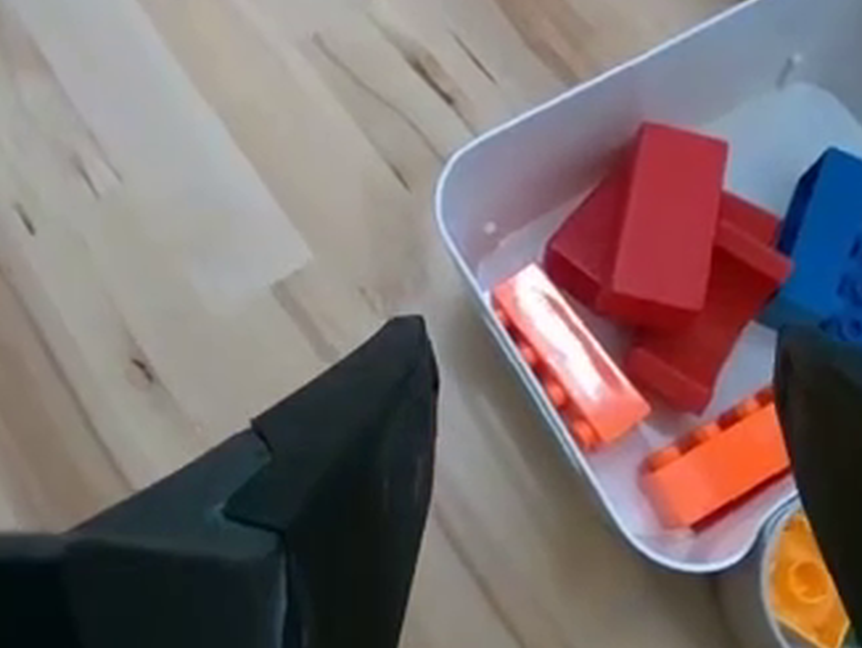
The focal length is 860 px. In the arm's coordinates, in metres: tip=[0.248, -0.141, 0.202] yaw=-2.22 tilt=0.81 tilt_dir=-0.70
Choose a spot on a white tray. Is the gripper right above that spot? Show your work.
White tray: at (469, 204)
Spot straight below the gripper: (533, 521)
Gap right in the picture ≈ -0.025 m
Gap up in the picture ≈ 0.092 m
Picture right, in the arm's axes = (cos(yaw), sin(yaw)) = (cos(-2.22), sin(-2.22)) = (-0.605, -0.797)
Picture up, in the arm's axes = (-sin(yaw), cos(yaw)) = (0.797, -0.605)
Move = gap right × picture right + gap up × picture up = -0.025 × (-0.605, -0.797) + 0.092 × (0.797, -0.605) = (0.088, -0.036) m
New position = tip + move = (0.248, -0.141) + (0.088, -0.036) = (0.336, -0.177) m
Length of the move = √(0.088² + (-0.036)²) = 0.095 m
Lined up (within 0.02 m)? 0.095 ≥ 0.02, so no
